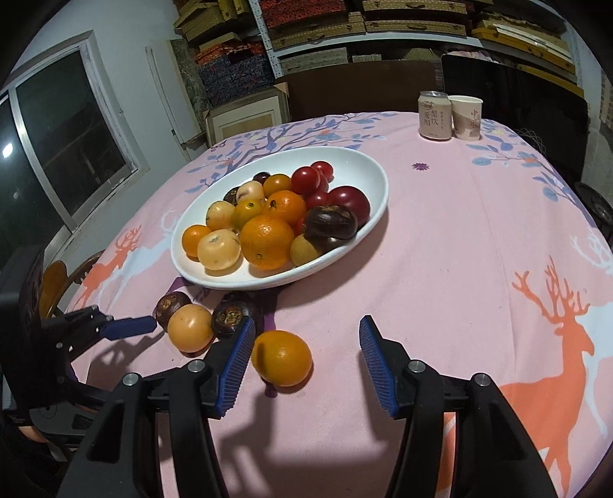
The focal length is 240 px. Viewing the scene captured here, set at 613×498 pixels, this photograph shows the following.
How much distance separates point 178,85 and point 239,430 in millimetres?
1826

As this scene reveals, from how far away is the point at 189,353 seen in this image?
0.178 meters

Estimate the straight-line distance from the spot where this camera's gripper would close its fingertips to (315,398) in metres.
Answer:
0.053

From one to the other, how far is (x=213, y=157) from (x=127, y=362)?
0.536 metres

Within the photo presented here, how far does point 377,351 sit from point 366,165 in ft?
0.760

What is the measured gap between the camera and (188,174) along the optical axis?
1.658 ft

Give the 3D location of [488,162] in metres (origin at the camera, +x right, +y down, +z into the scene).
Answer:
(0.283, -0.155, 0.266)

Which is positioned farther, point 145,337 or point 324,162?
point 324,162

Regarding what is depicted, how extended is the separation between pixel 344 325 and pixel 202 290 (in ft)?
0.496

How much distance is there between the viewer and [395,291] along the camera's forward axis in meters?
0.174

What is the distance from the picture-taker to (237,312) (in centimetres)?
17.4

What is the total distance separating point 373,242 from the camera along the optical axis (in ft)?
0.704

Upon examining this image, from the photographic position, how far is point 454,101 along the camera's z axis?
0.291 metres

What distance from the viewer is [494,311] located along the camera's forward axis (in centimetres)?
13.4

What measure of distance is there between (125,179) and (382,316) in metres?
1.568

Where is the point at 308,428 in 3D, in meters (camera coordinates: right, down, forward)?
(0.000, 0.105, 0.121)

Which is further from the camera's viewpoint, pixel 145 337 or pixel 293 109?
pixel 293 109

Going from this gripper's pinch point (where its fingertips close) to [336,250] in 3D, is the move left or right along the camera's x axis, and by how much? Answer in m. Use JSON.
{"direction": "right", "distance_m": 0.019}

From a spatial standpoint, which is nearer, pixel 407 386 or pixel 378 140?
pixel 407 386

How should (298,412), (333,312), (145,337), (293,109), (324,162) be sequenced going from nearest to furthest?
(298,412)
(333,312)
(145,337)
(324,162)
(293,109)

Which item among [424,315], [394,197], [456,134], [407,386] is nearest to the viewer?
[407,386]

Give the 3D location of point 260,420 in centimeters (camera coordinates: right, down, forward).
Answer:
(-3.3, 10.7, 13.1)

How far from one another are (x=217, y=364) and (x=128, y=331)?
15.8 centimetres

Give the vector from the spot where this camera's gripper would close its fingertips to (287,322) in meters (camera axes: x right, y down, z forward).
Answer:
(-0.018, 0.011, 0.051)

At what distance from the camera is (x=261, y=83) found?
1.173m

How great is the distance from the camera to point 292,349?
13.4 cm

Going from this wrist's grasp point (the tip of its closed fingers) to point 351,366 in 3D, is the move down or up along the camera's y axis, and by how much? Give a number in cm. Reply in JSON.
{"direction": "down", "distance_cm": 3.3}
